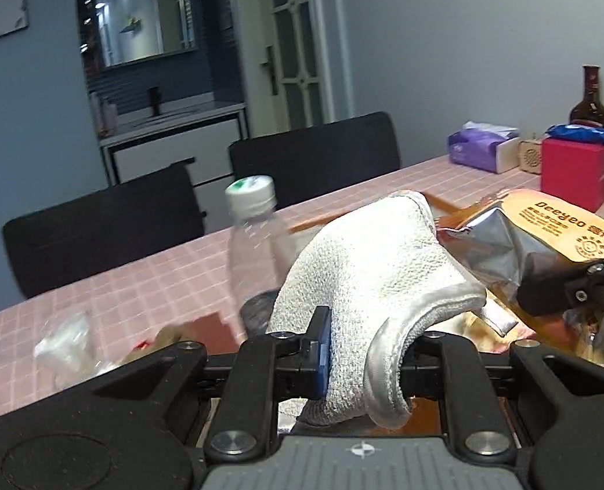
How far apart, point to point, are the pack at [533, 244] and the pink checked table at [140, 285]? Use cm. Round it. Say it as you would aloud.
sixty-four centimetres
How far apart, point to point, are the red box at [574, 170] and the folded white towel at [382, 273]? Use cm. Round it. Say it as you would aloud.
sixty-nine centimetres
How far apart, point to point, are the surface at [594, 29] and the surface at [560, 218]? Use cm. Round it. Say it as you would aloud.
seventy-four centimetres
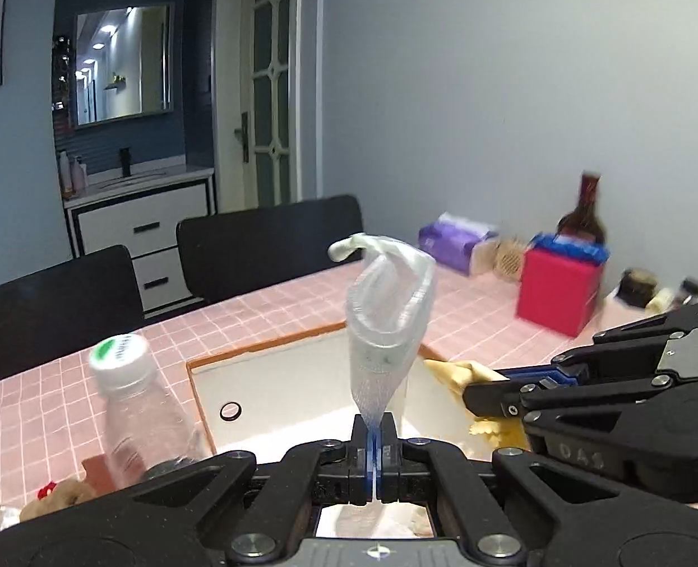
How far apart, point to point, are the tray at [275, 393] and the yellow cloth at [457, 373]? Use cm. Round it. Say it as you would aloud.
twenty-six centimetres
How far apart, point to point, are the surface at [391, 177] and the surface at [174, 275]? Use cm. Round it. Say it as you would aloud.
one hundred forty-three centimetres
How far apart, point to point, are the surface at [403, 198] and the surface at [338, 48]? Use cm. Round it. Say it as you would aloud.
fifty-two centimetres
